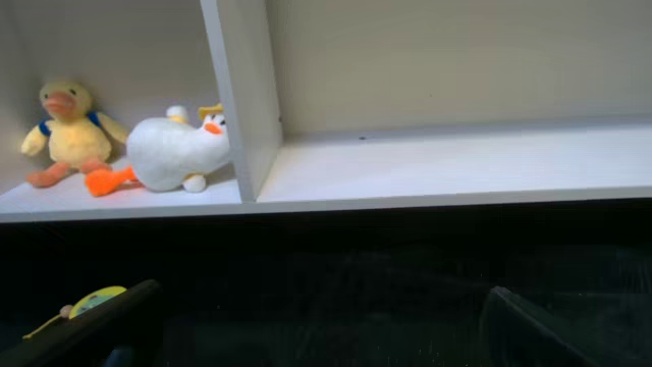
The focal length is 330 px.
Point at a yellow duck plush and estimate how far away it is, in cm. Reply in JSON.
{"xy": [79, 146], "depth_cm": 40.6}
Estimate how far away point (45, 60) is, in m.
0.43
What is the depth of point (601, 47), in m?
0.41
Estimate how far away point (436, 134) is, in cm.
43.8
